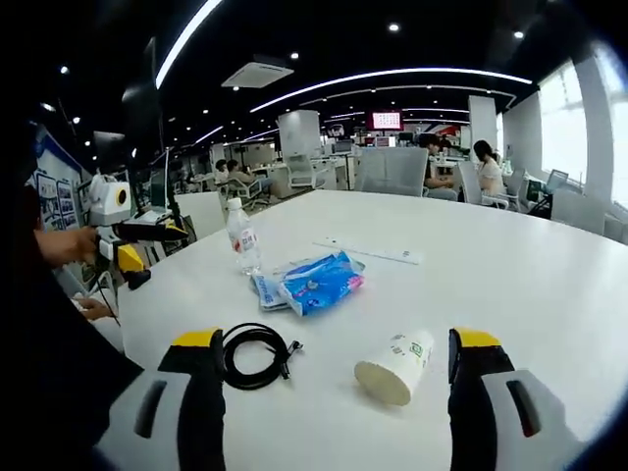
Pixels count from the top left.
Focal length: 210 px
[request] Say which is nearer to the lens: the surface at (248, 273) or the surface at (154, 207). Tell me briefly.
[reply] The surface at (248, 273).
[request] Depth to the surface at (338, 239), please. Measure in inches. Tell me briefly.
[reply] Roughly 24.0 inches from the viewpoint.
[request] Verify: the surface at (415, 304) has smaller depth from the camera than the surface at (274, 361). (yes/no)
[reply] no
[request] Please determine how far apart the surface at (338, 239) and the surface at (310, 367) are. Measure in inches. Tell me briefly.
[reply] They're about 16.0 inches apart.
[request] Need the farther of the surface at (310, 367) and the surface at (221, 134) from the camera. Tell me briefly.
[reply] My answer is the surface at (221, 134).
